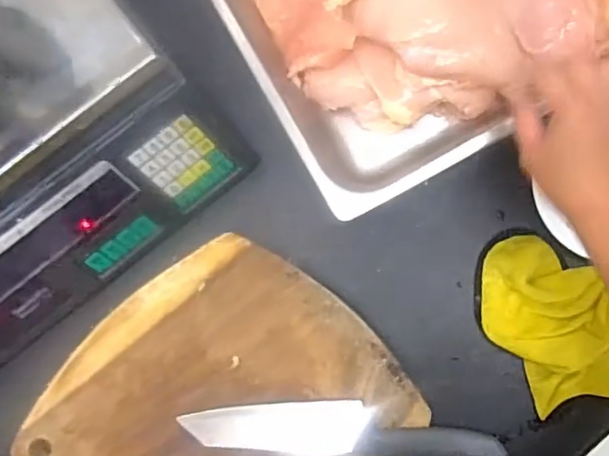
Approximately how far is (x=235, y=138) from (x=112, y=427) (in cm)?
27.2

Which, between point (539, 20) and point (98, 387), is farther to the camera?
point (98, 387)

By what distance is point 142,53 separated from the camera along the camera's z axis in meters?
0.48

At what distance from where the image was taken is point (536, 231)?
52.6 centimetres

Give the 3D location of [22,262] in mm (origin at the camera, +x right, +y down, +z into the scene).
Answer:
(-217, 30, 532)

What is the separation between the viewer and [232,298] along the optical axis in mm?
543

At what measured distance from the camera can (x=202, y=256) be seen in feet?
1.80

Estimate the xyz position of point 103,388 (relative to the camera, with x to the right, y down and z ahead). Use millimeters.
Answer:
(-164, 139, 550)

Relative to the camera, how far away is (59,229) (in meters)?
0.53

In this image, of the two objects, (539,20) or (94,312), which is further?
(94,312)

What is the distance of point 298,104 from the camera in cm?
55.2

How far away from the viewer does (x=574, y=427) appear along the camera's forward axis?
48.9 centimetres

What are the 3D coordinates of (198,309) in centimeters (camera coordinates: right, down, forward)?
(-8.6, 7.3, 54.7)

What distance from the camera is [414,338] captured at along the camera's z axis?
0.54 metres

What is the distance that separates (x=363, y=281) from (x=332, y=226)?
59mm

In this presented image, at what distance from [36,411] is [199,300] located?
161mm

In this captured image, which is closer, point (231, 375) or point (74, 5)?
point (74, 5)

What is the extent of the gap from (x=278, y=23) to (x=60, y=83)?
191 mm

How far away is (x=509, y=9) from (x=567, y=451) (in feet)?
1.31

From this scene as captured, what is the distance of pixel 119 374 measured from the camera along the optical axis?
0.55 metres

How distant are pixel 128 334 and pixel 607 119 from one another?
0.43 meters
